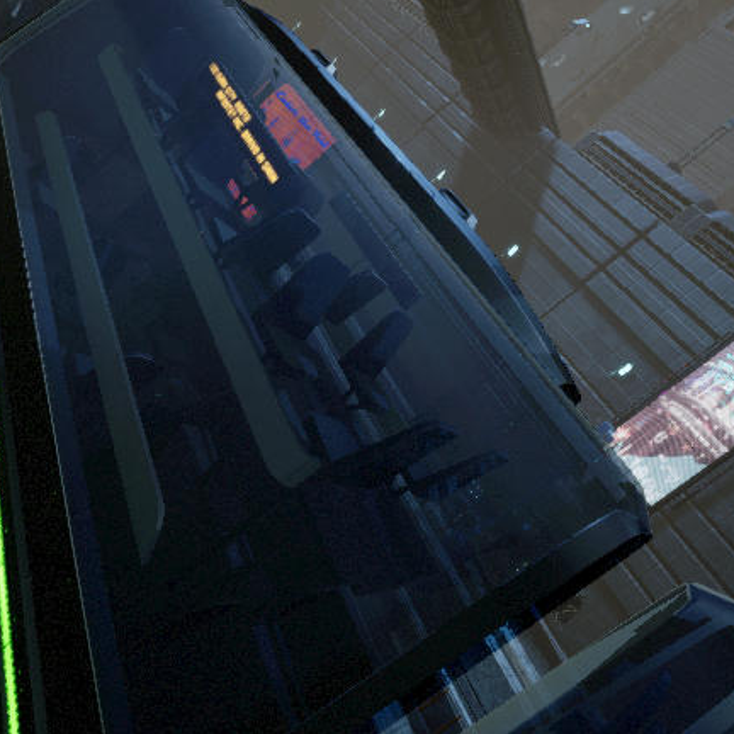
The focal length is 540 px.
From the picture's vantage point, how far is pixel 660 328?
59.9 feet

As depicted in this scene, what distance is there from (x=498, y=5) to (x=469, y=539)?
1696cm

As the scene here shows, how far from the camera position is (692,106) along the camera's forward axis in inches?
1205

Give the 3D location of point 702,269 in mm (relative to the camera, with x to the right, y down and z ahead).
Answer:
(11728, -3427, 18022)

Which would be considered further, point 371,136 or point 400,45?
point 400,45

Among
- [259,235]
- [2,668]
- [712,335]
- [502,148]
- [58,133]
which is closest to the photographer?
[2,668]

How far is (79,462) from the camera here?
384 cm

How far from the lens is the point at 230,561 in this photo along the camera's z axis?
5.62 m

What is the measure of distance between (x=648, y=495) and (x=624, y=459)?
4.13 feet

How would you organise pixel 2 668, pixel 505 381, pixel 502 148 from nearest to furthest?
pixel 2 668 → pixel 505 381 → pixel 502 148

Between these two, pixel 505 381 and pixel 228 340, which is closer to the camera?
pixel 228 340

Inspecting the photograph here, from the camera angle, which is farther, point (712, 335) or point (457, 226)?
point (712, 335)

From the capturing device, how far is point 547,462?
62.8 feet

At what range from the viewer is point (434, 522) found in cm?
1558

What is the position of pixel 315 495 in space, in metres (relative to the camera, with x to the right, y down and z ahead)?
(-0.32, 0.81, 3.63)

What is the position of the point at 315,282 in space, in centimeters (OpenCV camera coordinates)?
(-38, -64, 405)

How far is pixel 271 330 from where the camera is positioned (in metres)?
3.95

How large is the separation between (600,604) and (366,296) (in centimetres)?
1612

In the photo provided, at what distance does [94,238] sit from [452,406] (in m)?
12.3

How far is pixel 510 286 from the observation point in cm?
374

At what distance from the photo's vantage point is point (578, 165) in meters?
21.3

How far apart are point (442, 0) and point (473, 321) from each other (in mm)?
11692

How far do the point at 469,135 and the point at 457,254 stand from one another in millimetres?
23211
